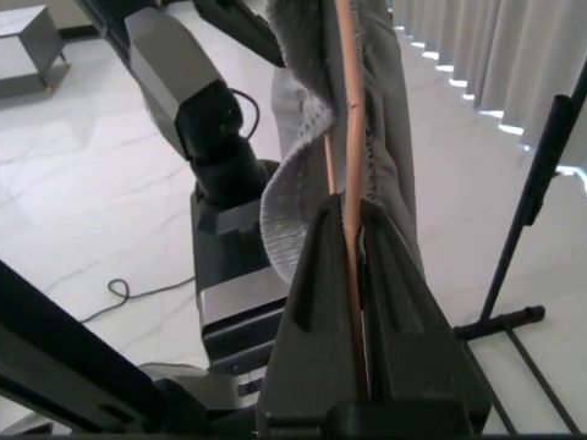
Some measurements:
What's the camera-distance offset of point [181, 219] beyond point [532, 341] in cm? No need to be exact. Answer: 48 cm farther.
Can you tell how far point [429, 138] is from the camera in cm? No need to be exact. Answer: It's about 182 cm away.
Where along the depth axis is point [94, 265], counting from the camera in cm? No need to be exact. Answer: Estimated at 148 cm.
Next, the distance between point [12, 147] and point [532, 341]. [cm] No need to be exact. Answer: Close to 268 cm.
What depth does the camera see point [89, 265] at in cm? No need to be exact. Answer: Its depth is about 148 cm.
